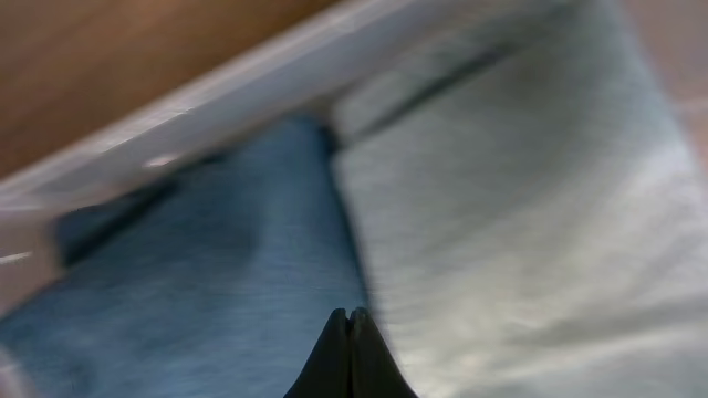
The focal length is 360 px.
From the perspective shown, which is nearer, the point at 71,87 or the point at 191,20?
the point at 191,20

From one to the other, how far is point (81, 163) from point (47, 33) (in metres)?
0.244

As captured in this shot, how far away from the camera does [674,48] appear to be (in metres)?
0.235

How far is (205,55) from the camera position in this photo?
29.9 cm

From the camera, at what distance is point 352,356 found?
2.72 inches

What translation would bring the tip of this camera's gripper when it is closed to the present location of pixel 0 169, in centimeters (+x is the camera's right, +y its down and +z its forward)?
(-34.7, -6.3, 25.4)

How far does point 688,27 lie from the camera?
0.233 metres

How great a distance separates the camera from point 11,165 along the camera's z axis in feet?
1.136

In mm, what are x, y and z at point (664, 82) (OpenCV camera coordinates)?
(207, -79, 238)

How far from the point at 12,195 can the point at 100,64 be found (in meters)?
0.186

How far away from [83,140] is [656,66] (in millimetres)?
463

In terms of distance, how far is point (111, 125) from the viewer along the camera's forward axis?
322 millimetres

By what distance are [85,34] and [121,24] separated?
3.8 centimetres

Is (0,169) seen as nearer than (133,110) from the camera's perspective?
No

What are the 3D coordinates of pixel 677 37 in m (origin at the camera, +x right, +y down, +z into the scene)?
(0.212, -0.107, 0.234)

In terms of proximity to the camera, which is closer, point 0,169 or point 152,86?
point 152,86

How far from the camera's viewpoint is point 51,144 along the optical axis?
1.101 feet

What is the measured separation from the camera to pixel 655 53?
0.237 meters

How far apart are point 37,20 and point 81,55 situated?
57mm

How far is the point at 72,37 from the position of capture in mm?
322

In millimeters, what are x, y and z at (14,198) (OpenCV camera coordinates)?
(-179, -1, 187)

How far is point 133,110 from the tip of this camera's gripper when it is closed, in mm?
316

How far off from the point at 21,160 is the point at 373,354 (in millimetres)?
432
